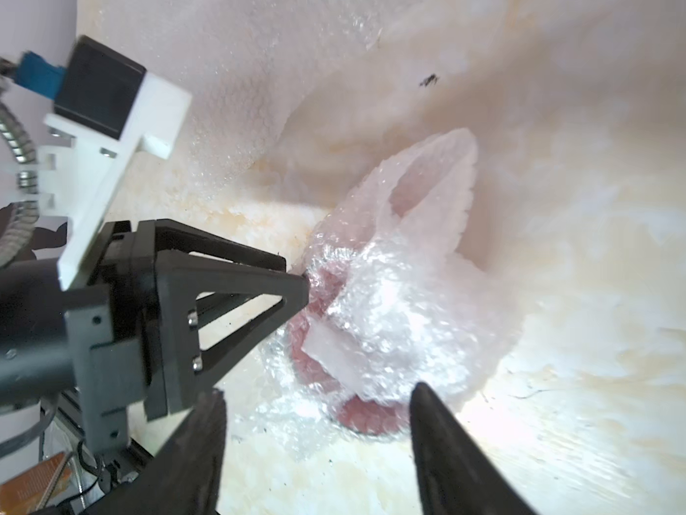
1. What three-part shift, in the hand's frame, reaches the bubble wrap at [242, 14], in mm? Digits only. Use signs: + is right and down and forward.
(-77, -110, +308)
